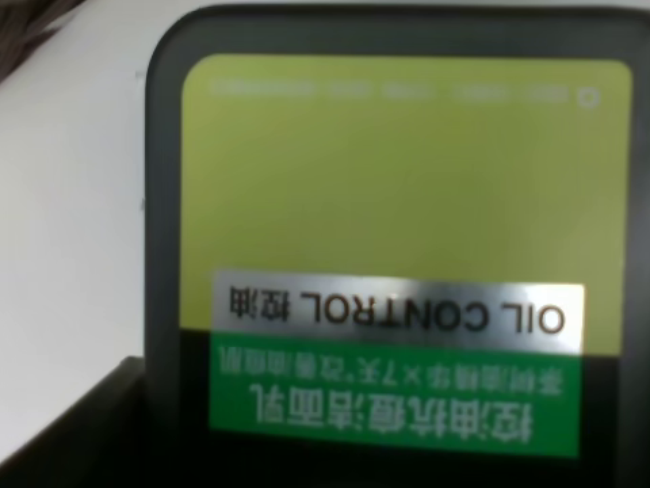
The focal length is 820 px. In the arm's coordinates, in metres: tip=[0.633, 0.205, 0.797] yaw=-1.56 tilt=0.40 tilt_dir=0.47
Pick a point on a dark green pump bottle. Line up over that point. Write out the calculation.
Dark green pump bottle: at (401, 241)
Spot straight below the gripper: (403, 377)
Gap right in the image ~ 0.004 m
Gap up in the image ~ 0.025 m
Image right, in the arm's axes = (cos(yaw), sin(yaw)) = (cos(-1.56), sin(-1.56)) = (0.011, -1.000)
Image up, in the arm's axes = (-sin(yaw), cos(yaw)) = (1.000, 0.011)
Move = gap right * image right + gap up * image up = 0.004 * (0.011, -1.000) + 0.025 * (1.000, 0.011) = (0.025, -0.004) m
Goal = tip + move = (0.633, 0.205) + (0.025, -0.004) = (0.658, 0.201) m
Distance to move = sqrt(0.025**2 + (-0.004)**2) = 0.025 m
Lined up already (within 0.02 m)? 0.025 >= 0.02, so no
